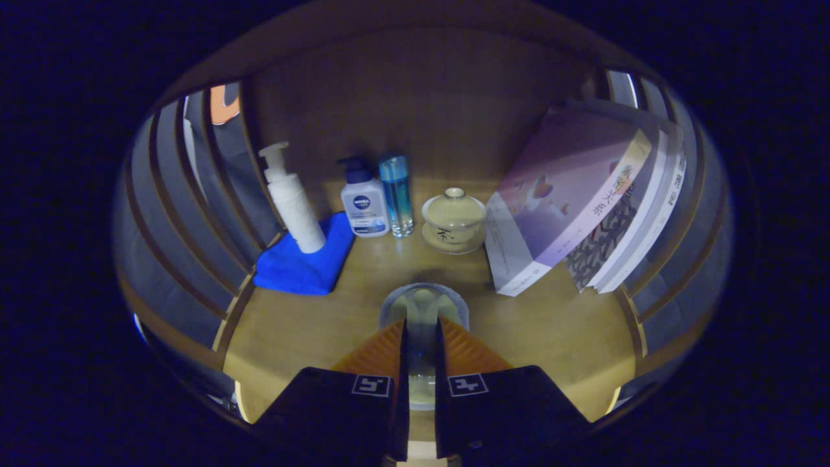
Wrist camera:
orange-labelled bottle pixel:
Not in the image
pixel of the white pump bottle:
<293, 204>
